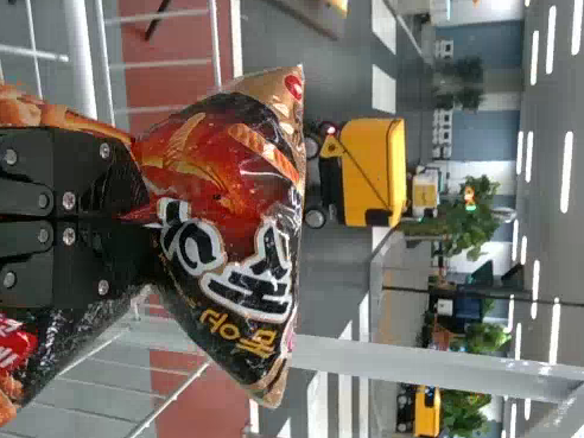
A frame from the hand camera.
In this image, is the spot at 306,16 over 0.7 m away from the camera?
Yes.
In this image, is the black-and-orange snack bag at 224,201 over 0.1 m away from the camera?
Yes.
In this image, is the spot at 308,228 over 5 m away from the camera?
No.
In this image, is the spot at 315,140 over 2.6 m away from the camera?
Yes.
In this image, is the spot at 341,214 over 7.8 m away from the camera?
No.
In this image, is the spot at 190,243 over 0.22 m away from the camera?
No.
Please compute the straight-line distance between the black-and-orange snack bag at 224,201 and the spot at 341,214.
I get 3.21 m.
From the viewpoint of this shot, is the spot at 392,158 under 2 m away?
No.
